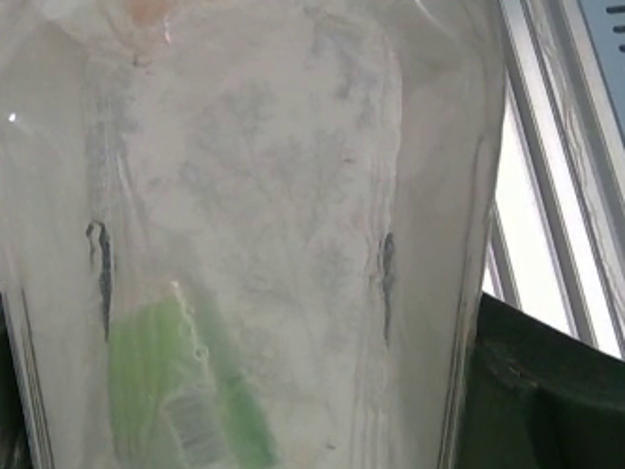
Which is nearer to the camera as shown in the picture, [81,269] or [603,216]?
[81,269]

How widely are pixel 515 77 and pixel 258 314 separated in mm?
332

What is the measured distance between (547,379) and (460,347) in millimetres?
16

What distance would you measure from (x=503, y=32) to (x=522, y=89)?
0.032 metres

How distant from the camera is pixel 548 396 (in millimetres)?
72

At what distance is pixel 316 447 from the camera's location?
0.262 feet

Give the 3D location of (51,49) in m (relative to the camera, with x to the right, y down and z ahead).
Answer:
(-0.026, -0.018, 0.069)

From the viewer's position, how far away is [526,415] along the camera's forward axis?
7.0cm

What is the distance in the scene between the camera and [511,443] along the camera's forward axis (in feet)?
0.245

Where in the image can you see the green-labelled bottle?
(229, 173)

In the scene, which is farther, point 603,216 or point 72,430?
point 603,216

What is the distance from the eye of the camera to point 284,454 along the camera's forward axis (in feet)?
0.261

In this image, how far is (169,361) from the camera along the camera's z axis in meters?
0.075

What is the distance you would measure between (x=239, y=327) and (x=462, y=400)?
3.3 centimetres

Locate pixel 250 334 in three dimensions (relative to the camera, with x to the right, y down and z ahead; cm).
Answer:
(-0.6, 1.0, 7.5)

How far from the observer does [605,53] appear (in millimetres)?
383

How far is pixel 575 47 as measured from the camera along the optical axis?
38.3 centimetres
